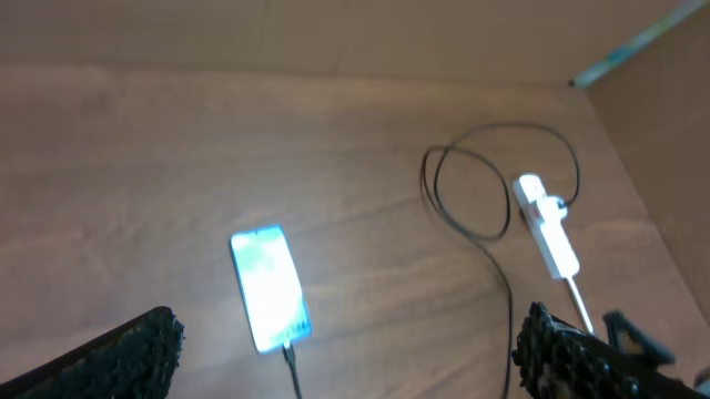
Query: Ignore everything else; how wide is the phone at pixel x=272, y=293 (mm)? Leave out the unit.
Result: 76
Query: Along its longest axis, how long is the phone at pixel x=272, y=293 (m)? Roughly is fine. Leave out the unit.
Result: 0.16
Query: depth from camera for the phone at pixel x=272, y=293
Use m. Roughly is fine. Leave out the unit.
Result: 0.49
